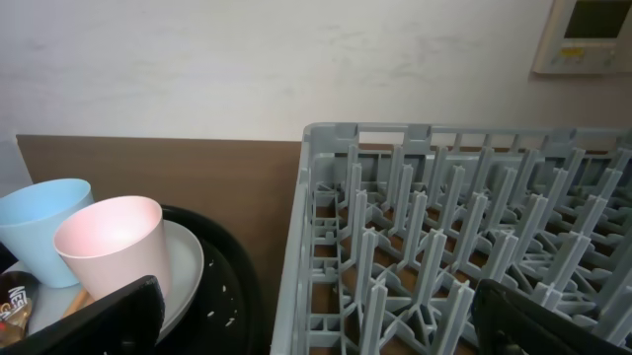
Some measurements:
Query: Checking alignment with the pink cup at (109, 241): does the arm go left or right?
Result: Easy: left.
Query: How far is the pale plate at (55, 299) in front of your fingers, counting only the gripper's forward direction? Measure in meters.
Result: I'd say 0.142m.
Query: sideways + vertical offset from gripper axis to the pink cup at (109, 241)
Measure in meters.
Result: Move the gripper 0.182m left and 0.098m down.
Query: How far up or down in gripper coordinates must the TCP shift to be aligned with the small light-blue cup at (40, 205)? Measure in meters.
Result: Move the gripper 0.081m down.
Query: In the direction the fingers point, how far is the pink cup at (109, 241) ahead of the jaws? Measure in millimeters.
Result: About 160mm, forward only.
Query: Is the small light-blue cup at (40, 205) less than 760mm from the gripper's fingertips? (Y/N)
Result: Y.
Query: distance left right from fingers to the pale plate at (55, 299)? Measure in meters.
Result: 0.234m left or so.
